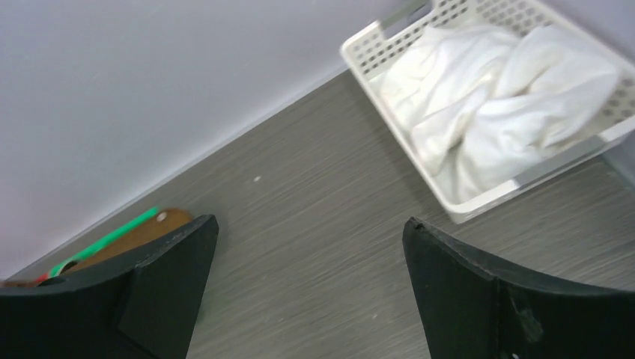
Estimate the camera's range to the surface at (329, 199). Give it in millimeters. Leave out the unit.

464

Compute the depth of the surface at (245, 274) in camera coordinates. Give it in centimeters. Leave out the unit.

47.4

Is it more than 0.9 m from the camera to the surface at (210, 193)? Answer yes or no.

No.

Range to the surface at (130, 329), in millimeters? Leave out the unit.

81

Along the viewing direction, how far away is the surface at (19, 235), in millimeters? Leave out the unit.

659

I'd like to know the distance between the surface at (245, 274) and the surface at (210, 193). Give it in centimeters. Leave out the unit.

16.8

